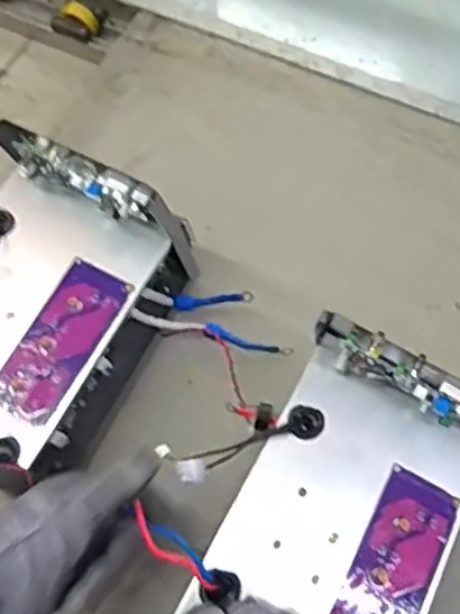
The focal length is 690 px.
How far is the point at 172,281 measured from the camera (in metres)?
0.680

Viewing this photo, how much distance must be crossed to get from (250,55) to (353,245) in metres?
0.272

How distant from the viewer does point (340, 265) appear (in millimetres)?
691

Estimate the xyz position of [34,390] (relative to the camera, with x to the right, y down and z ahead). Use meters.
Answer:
(-0.143, 0.058, 0.551)

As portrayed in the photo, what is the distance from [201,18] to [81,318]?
445mm

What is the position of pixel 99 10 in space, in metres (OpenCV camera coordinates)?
(-0.167, -0.381, 0.867)

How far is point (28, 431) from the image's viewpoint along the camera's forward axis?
546 millimetres

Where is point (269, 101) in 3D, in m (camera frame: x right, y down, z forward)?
(0.046, -0.236, 0.764)

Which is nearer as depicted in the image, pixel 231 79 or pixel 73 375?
pixel 73 375

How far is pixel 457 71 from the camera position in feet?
2.469

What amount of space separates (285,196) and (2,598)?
43.9 cm

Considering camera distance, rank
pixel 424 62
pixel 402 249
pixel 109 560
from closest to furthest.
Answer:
pixel 109 560
pixel 402 249
pixel 424 62

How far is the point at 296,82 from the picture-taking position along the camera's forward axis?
76.9 cm

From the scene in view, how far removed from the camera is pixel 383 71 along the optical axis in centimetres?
75.8

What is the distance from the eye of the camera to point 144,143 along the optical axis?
2.480ft

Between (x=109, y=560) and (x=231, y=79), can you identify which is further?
(x=231, y=79)

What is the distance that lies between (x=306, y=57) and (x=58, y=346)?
441 millimetres

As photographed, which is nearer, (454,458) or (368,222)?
(454,458)

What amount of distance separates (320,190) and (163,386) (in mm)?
258

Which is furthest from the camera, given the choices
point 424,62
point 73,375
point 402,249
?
point 424,62

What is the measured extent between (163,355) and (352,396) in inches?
8.35

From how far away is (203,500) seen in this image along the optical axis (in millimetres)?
593

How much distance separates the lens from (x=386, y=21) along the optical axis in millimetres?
776
